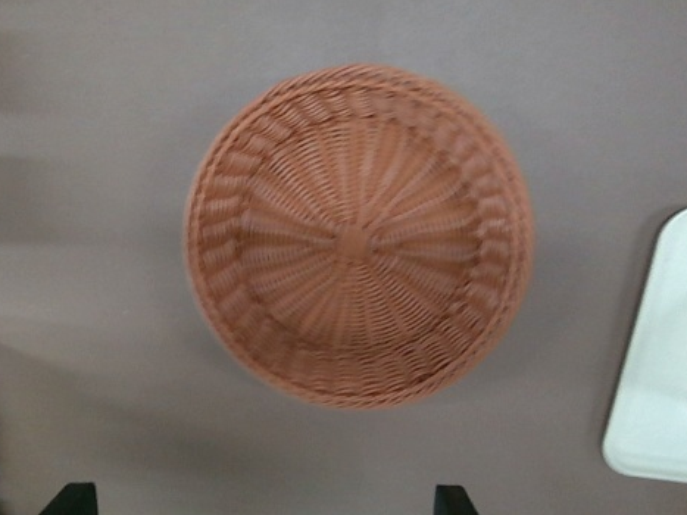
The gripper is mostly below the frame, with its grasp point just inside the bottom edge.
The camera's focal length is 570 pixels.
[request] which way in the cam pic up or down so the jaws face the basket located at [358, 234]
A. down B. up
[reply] B
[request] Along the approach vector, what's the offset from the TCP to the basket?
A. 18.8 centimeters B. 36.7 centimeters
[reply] B
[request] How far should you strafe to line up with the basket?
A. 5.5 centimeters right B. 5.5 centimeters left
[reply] A
